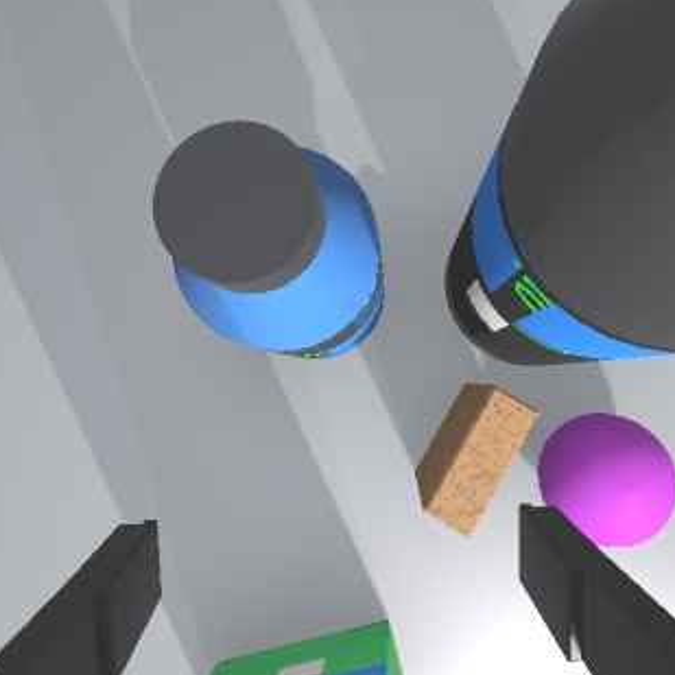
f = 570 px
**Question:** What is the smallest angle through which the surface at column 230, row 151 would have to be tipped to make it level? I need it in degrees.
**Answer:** 0

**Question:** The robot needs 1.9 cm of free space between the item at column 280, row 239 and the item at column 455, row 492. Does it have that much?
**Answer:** Yes.

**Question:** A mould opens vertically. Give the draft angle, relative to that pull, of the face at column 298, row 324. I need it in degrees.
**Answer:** 28

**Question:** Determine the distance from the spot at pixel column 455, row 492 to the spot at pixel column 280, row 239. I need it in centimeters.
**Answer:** 7.9

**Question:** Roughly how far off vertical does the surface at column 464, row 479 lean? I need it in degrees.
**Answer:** 90

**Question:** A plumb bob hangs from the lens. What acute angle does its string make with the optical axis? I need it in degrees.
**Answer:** 7

